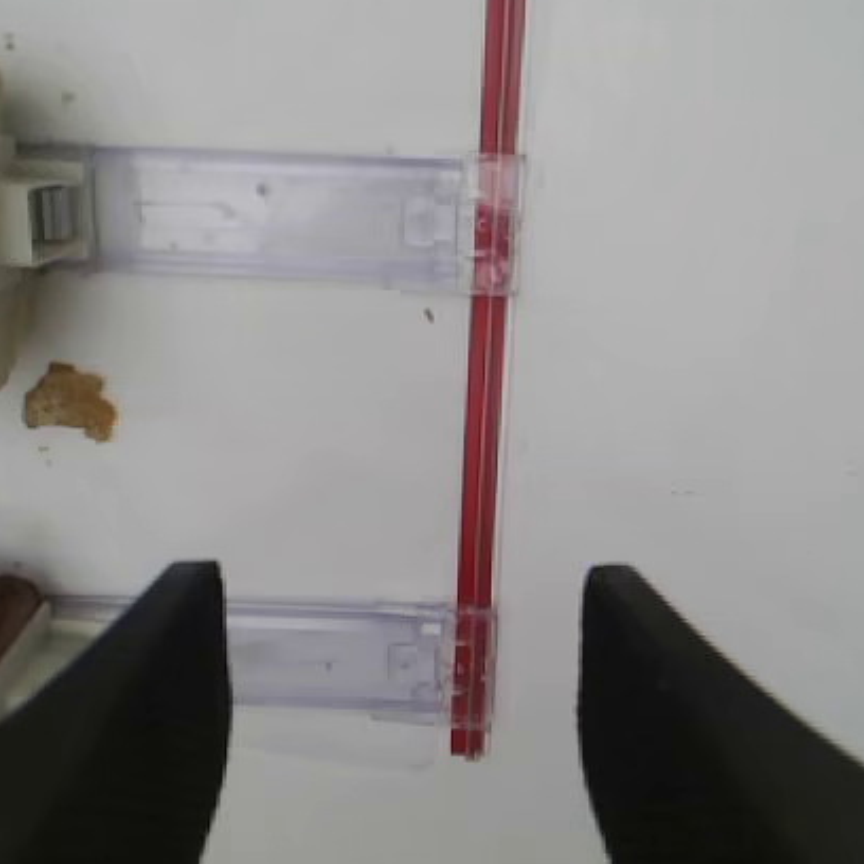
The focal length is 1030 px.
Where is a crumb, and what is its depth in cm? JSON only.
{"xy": [68, 397], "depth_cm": 29.6}
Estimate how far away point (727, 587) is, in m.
0.31
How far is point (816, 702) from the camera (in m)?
0.31
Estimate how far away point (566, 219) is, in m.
0.28
